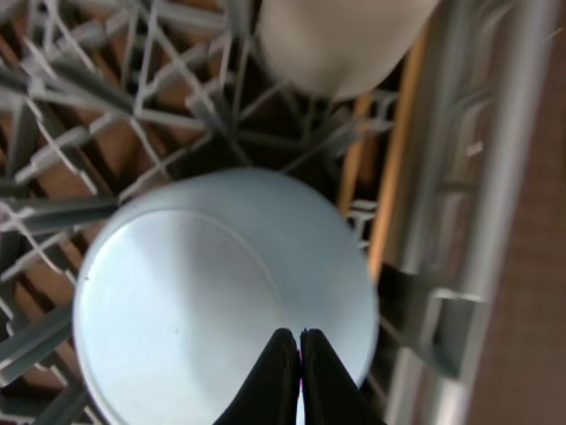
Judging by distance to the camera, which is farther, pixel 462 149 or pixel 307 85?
pixel 307 85

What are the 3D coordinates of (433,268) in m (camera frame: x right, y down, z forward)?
(0.065, 0.024, 0.162)

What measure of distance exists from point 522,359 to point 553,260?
0.07 metres

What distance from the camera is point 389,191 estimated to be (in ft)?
0.68

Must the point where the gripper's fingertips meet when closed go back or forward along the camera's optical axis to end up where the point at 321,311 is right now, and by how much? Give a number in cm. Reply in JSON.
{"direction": "forward", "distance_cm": 3.2}

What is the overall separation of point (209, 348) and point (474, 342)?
0.09 m

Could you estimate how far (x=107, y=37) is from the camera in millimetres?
205

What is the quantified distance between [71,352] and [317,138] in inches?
7.29

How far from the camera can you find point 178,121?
205mm

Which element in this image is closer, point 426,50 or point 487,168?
point 487,168

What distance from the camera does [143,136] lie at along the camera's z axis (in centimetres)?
20.3

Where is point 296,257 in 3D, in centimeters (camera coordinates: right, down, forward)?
(0.5, 1.5, 12.7)

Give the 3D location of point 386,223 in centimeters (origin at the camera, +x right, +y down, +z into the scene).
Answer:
(5.6, 0.6, 20.7)

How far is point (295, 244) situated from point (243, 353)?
1.51 inches

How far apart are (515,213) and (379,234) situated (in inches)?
3.75

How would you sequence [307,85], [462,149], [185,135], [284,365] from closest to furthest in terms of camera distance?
[284,365], [462,149], [307,85], [185,135]

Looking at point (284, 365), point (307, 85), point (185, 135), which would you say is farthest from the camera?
point (185, 135)

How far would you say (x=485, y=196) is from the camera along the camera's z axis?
0.433 ft

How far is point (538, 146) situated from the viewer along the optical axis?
0.753 ft

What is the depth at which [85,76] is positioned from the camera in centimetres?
15.0

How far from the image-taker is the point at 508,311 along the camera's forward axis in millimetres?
235

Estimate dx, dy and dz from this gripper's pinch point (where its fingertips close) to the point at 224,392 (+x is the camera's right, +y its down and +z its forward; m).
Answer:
(-0.021, 0.024, 0.028)

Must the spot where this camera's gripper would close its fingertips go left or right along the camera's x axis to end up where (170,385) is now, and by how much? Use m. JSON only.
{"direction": "left", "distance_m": 0.039}

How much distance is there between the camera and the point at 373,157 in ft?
0.72

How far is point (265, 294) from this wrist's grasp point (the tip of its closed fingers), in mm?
27

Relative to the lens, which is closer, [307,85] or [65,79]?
[65,79]

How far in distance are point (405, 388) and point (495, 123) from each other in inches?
4.52
